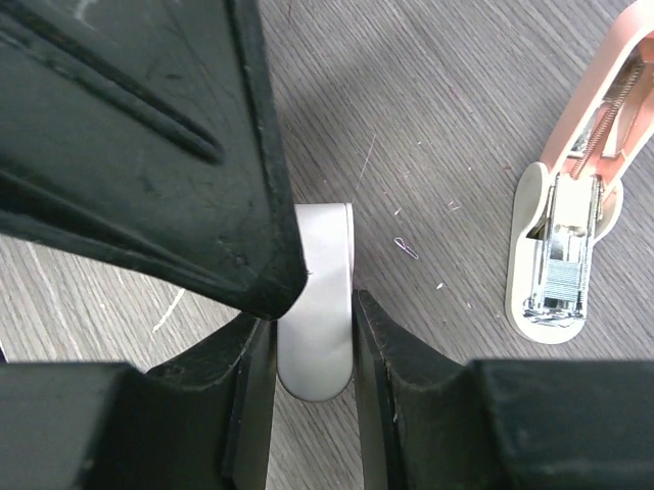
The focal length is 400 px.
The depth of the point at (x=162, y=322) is 7 in.
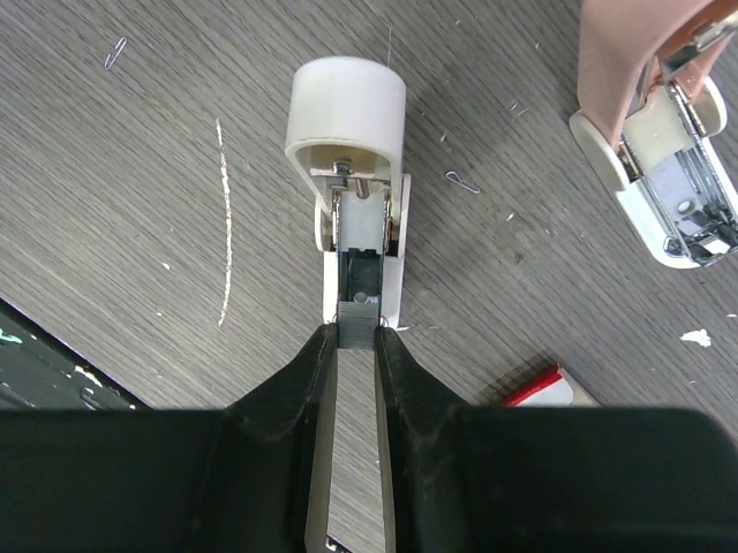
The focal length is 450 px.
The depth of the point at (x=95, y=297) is 7 in.
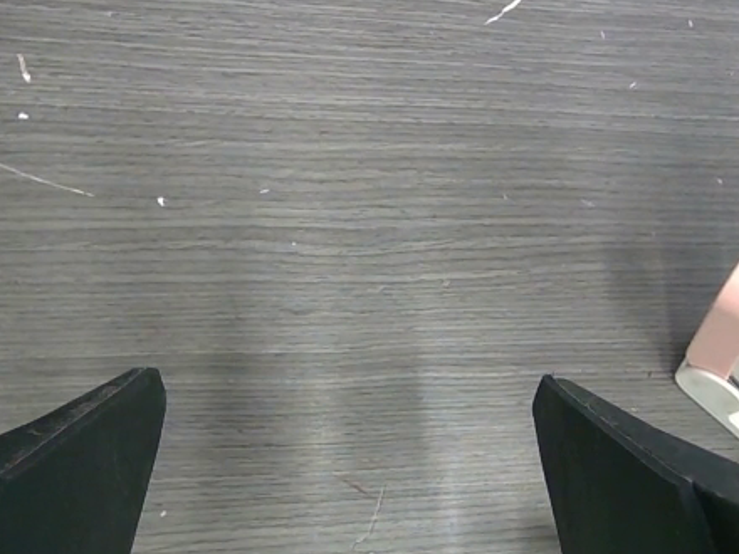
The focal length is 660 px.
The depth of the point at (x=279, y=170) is 10 in.
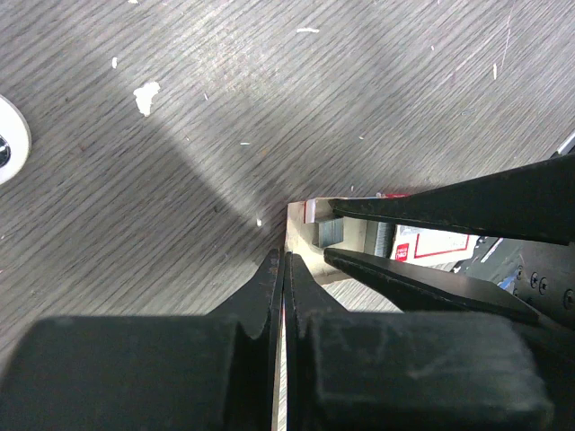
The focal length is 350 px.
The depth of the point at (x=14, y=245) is 4 in.
